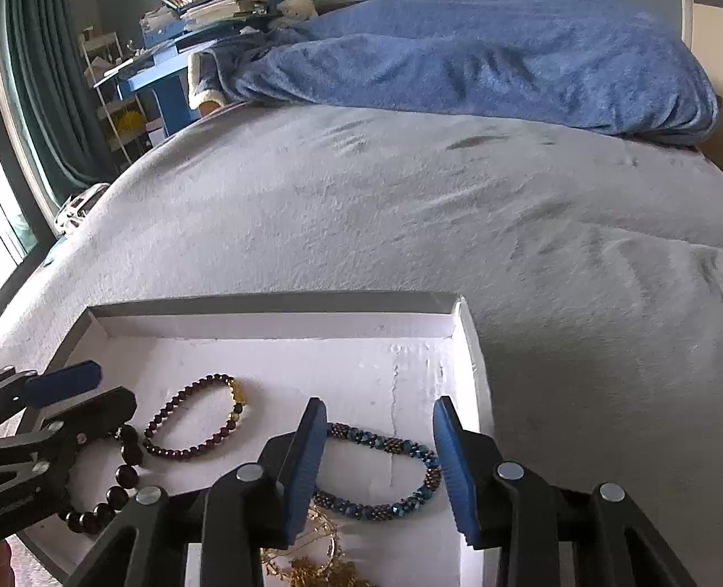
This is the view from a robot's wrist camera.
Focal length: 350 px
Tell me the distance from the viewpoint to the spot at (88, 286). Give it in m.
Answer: 0.310
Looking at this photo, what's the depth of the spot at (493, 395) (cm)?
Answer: 16.9
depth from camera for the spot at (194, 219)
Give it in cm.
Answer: 37.7
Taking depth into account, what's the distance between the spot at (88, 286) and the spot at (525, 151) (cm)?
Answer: 59.9
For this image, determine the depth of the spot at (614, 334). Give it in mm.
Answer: 183
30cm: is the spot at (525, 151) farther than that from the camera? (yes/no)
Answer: yes
